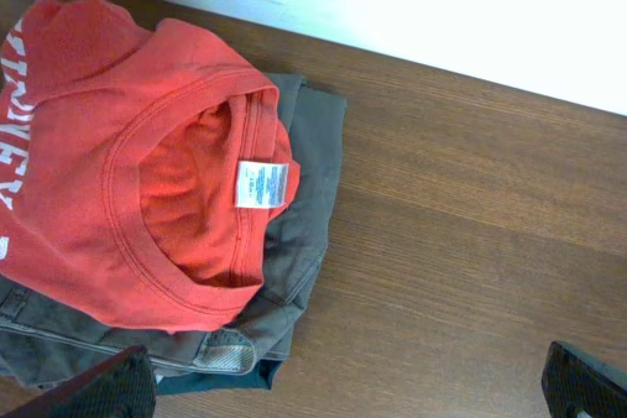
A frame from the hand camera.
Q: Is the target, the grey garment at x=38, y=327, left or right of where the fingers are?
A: left
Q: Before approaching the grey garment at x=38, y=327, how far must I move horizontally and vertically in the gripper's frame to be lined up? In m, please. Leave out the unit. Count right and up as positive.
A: -0.23, -0.12
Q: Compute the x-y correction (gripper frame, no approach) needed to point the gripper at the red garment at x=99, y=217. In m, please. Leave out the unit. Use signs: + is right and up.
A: -0.17, -0.04
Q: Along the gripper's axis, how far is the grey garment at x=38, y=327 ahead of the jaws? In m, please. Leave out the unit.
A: 0.15
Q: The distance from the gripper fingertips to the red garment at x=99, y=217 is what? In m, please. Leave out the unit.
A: 0.25
